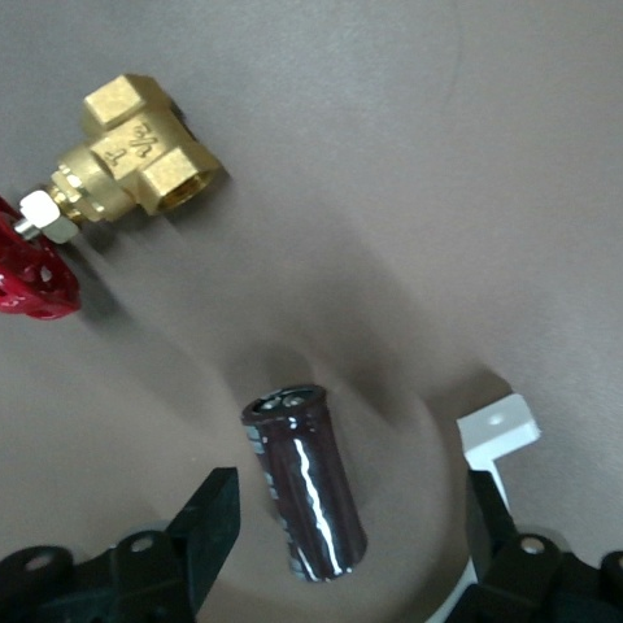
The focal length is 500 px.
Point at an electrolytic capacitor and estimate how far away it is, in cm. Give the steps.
Position in the image: (304, 480)
Edge pixels: (272, 495), (344, 471)
Span in pixels = √((344 − 272)² + (495 − 471)²) = 76 px
Actual span ≈ 2.5 cm
Depth = focal length × actual span / span in pixels = 500 × 2.5 / 76 = 16.4 cm
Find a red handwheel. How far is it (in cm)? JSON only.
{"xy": [16, 260], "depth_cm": 13.9}
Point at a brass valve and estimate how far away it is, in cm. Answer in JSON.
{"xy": [140, 149], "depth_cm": 14.2}
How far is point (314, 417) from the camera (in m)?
0.161
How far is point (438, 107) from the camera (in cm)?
16.4
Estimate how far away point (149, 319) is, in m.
0.177
